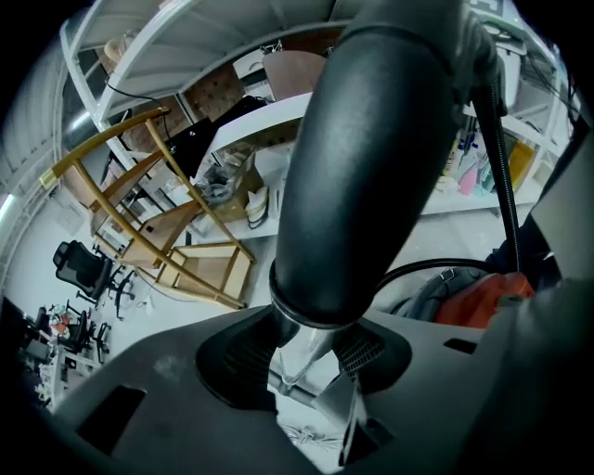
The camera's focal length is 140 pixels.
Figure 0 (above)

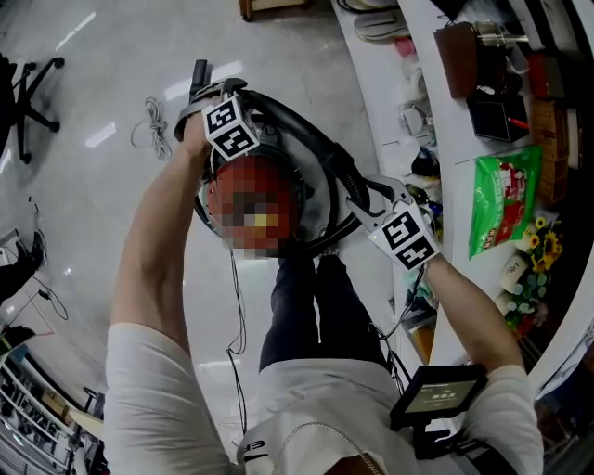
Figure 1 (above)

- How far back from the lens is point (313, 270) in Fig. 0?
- About 50 mm
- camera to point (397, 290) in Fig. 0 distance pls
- About 494 mm
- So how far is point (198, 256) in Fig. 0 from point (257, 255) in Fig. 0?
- About 472 mm
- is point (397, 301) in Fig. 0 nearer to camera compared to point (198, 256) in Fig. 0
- Yes
